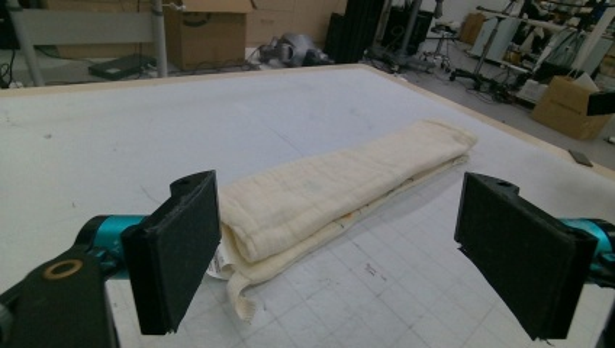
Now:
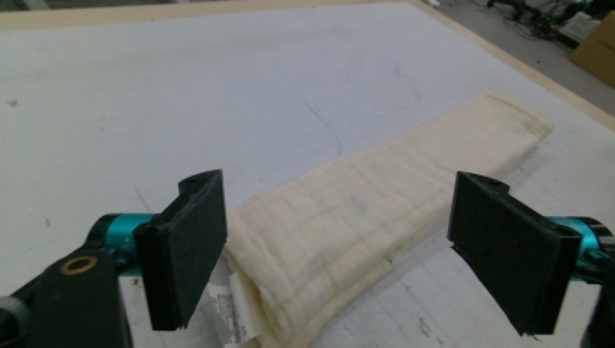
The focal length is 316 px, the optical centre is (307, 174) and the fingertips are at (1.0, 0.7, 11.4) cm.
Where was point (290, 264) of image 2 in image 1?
[257, 212]
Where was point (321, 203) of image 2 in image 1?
[283, 184]
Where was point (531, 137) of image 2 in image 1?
[459, 145]
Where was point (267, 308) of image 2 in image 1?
[239, 240]
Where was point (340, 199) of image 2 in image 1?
[299, 182]
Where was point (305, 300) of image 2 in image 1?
[268, 236]
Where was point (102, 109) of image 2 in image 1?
[115, 138]
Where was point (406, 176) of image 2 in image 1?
[353, 169]
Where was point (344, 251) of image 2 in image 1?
[301, 212]
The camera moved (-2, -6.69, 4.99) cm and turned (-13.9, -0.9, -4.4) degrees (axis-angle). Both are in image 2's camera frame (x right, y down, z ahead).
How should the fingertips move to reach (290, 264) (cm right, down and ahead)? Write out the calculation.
In image 1: (257, 212)
Lens distortion: small
Without the rotation = (257, 212) rotated by (13.9, 0.9, 4.4) degrees = (262, 131)
Parallax in y = 131 - 264 = -133 px
Pixels from centre = 131 - 174 = -43 px
Depth = (focal length · move down - pixels from centre · move ahead) / parallax = (316 · (-6.69) - (-43) · 4.99) / (-133) = (-2114.04 - (-214.57)) / (-133) = -1899.47 / (-133) = 14.3 cm
Right of the camera = (x - centre x) · depth / focal length = (290 - 307) · 14.3 / 316 = -0.8 cm
Down from the camera = (y - centre y) · depth / focal length = (264 - 174) · 14.3 / 316 = 4.1 cm
From the fingertips = (right, down, depth) - fingertips = (-0.8, 4.1, 14.3) - (1.0, 0.7, 11.4) = (-1.8, 3.4, 2.9) cm
Between the fingers? no
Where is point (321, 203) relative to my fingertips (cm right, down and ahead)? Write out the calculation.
In image 1: (283, 184)
Lens distortion: small
Without the rotation = (283, 184) rotated by (13.9, 0.9, 4.4) degrees = (290, 105)
Parallax in y = 105 - 203 = -98 px
Pixels from centre = 105 - 174 = -69 px
Depth = (focal length · move down - pixels from centre · move ahead) / parallax = (316 · (-6.69) - (-69) · 4.99) / (-98) = (-2114.04 - (-344.31)) / (-98) = -1769.73 / (-98) = 18.1 cm
Right of the camera = (x - centre x) · depth / focal length = (321 - 307) · 18.1 / 316 = 0.8 cm
Down from the camera = (y - centre y) · depth / focal length = (203 - 174) · 18.1 / 316 = 1.7 cm
From the fingertips = (right, down, depth) - fingertips = (0.8, 1.7, 18.1) - (1.0, 0.7, 11.4) = (-0.2, 1.0, 6.7) cm
Between the fingers? no
